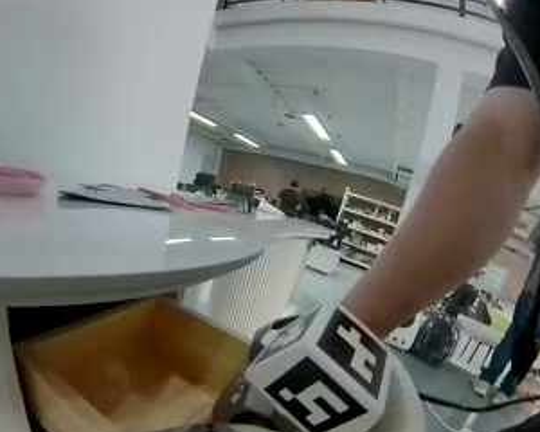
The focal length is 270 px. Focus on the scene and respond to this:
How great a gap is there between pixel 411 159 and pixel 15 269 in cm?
618.5

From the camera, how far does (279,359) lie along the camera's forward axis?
15.3cm

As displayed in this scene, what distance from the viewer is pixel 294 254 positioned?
0.932 meters

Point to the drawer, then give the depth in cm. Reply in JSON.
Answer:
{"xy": [114, 369], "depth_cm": 29.4}

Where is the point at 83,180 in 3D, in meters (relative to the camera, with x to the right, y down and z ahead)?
(-0.482, -0.120, 0.637)

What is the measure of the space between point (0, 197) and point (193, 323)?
0.936 feet

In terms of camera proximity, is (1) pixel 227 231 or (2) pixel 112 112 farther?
(2) pixel 112 112

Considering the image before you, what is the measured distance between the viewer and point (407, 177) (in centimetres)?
583.2

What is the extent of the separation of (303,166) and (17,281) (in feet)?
20.347

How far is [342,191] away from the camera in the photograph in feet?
19.616

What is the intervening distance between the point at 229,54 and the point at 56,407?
370.3 cm

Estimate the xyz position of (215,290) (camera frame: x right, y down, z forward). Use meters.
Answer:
(-0.163, 0.222, 0.786)

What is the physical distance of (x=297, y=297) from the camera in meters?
3.487

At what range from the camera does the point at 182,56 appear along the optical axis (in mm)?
873

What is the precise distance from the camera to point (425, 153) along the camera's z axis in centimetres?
226.3

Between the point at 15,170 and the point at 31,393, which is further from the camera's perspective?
the point at 15,170

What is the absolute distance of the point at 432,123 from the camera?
2245mm

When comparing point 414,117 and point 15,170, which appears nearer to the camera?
point 15,170
